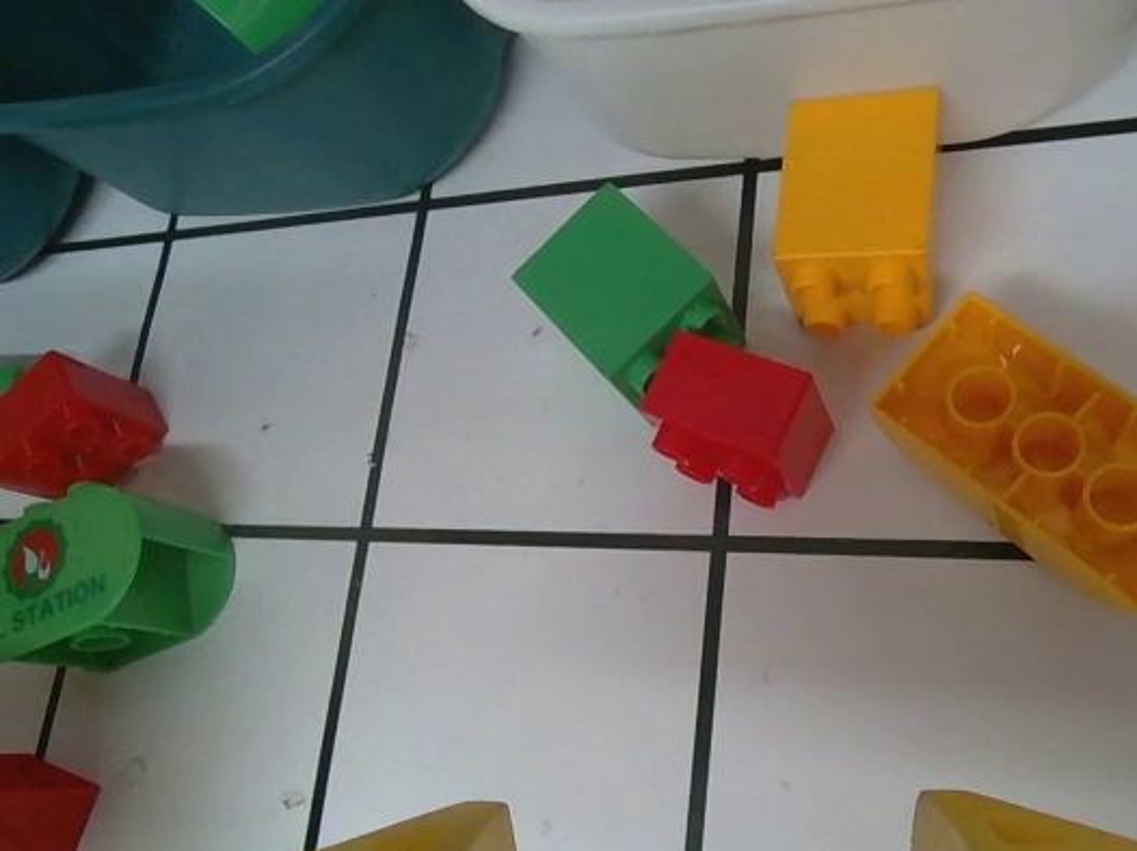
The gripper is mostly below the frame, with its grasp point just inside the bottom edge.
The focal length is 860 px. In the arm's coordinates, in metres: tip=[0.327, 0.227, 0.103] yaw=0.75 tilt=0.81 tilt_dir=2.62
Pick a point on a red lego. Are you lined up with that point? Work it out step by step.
Red lego: at (740, 415)
Spot straight below the gripper: (841, 818)
Error right in the picture: about -0.009 m
Error up in the picture: about 0.078 m
Picture right, in the arm's axes = (cos(yaw), sin(yaw)) = (cos(0.75), sin(0.75)) = (0.732, 0.682)
Picture up, in the arm's axes = (-sin(yaw), cos(yaw)) = (-0.682, 0.732)
Move = error right * picture right + error up * picture up = -0.009 * (0.732, 0.682) + 0.078 * (-0.682, 0.732) = (-0.060, 0.051) m
Goal = tip + move = (0.327, 0.227) + (-0.060, 0.051) = (0.267, 0.278) m
Length of the move = sqrt((-0.060)^2 + 0.051^2) = 0.079 m
Lined up (within 0.02 m)? 0.079 >= 0.02, so no
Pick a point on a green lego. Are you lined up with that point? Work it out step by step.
Green lego: at (623, 292)
Spot straight below the gripper: (841, 818)
Error right in the picture: about -0.034 m
Error up in the picture: about 0.111 m
Picture right, in the arm's axes = (cos(yaw), sin(yaw)) = (cos(0.75), sin(0.75)) = (0.732, 0.682)
Picture up, in the arm's axes = (-sin(yaw), cos(yaw)) = (-0.682, 0.732)
Move = error right * picture right + error up * picture up = -0.034 * (0.732, 0.682) + 0.111 * (-0.682, 0.732) = (-0.101, 0.058) m
Goal = tip + move = (0.327, 0.227) + (-0.101, 0.058) = (0.226, 0.285) m
Length of the move = sqrt((-0.101)^2 + 0.058^2) = 0.116 m
Lined up (within 0.02 m)? 0.116 >= 0.02, so no
